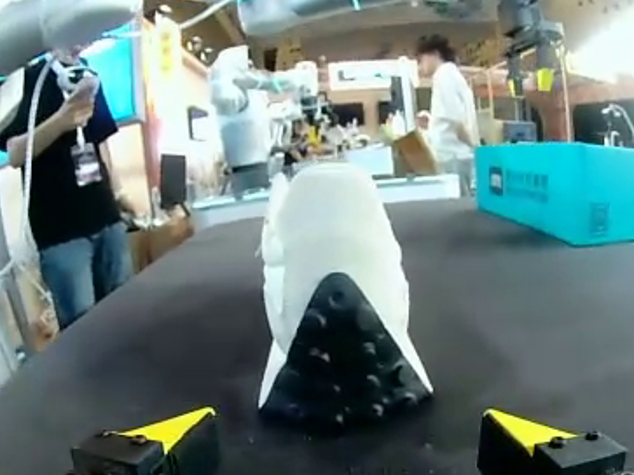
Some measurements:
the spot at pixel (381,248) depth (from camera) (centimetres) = 16
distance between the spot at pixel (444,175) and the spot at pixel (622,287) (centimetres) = 127
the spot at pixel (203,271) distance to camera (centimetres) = 50
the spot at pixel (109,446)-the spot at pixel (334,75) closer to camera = spot at pixel (109,446)
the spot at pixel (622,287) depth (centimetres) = 26
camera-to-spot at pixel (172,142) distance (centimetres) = 466
